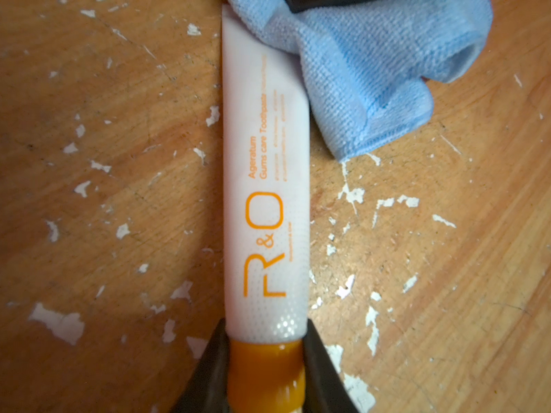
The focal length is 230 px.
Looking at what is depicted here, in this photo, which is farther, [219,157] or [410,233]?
[410,233]

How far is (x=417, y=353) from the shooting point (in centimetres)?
12.2

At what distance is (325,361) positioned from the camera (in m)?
0.073

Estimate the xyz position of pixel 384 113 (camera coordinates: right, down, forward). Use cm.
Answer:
(5.3, -4.3, 11.5)

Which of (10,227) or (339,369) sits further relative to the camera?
(339,369)

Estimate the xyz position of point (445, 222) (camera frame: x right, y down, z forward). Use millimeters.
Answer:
(97, 8, 138)

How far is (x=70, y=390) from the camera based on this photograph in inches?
3.10

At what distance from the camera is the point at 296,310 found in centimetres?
8.1

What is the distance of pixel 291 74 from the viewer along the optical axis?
10.0 cm

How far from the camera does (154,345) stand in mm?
88

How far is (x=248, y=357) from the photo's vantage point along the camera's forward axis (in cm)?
7.5

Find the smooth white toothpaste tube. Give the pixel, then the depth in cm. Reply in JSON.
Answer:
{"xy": [266, 179], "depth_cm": 8.7}

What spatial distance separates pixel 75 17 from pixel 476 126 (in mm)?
224

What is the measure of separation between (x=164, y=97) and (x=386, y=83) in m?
0.101

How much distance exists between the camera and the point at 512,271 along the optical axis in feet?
0.488

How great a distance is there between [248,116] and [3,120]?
92 mm

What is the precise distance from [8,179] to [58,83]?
0.039m

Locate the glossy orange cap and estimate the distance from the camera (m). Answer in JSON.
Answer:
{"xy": [266, 372], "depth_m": 0.074}

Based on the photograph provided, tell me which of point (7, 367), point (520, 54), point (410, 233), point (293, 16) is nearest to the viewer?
point (7, 367)
